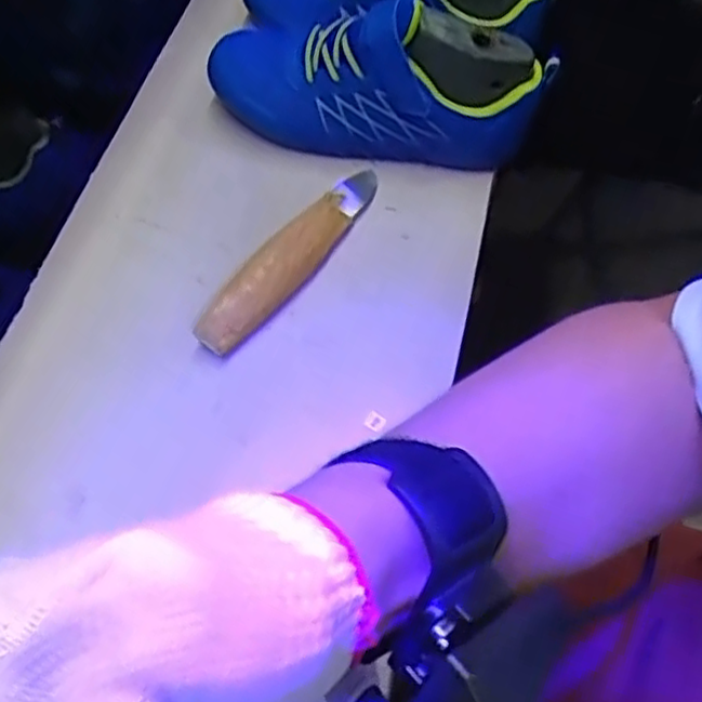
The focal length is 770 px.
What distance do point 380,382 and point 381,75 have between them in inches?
7.77

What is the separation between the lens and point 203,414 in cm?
43.4

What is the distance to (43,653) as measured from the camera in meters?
0.147

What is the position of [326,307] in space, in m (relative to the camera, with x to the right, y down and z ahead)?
(-0.015, -0.027, 0.475)

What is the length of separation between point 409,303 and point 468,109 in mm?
132

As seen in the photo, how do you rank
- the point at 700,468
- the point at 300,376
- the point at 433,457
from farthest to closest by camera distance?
1. the point at 300,376
2. the point at 700,468
3. the point at 433,457

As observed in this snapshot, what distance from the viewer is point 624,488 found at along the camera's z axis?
31.6cm

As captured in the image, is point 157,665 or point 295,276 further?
point 295,276

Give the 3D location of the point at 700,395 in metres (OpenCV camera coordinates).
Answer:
(0.143, 0.018, 0.318)

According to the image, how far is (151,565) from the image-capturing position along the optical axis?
16.4 cm

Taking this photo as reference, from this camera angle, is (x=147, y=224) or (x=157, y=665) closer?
(x=157, y=665)

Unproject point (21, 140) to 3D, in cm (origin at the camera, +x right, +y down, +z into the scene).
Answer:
(-22.8, -14.6, 52.5)

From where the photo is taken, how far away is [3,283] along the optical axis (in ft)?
1.779

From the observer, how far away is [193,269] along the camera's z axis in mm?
484

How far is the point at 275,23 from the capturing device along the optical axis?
0.571 metres

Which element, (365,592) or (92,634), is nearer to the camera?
(92,634)

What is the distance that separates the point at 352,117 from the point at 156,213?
14.5cm

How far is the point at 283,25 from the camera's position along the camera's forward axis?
1.868 ft

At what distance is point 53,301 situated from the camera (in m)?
0.460

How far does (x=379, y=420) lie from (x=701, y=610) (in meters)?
0.224

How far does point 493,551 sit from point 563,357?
10.3 centimetres

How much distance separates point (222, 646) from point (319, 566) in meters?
0.041

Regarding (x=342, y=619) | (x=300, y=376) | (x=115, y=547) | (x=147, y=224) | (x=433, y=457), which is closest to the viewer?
(x=115, y=547)
